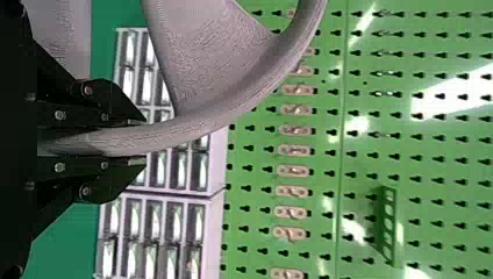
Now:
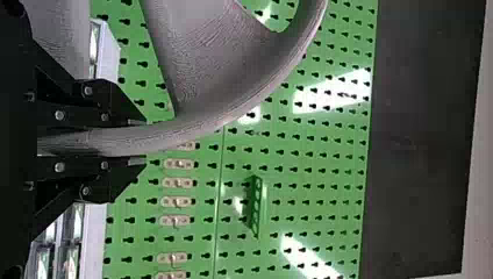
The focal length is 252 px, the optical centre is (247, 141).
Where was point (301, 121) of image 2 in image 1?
[446, 118]
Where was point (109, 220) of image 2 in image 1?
[225, 226]
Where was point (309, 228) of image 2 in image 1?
[469, 261]
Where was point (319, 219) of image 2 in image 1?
[483, 250]
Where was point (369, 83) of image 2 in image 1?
out of view
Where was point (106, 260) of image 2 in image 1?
[222, 267]
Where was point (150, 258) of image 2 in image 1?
[264, 272]
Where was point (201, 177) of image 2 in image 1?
[318, 186]
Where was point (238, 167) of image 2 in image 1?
[362, 176]
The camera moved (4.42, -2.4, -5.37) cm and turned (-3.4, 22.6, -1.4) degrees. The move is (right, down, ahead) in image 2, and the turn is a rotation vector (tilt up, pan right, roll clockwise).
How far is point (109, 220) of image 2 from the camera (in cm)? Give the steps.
In image 1: (225, 226)
Lens distortion: small
Corrected for the turn = (225, 226) rotated by (3.4, -22.6, 1.4) degrees = (115, 217)
Disparity in x = 115 - 109 = 6 px, too small to triangulate
Depth ≈ 62.0 cm
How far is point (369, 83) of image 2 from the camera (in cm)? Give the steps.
In image 1: out of view, so can't triangulate
Depth ≈ 83.0 cm
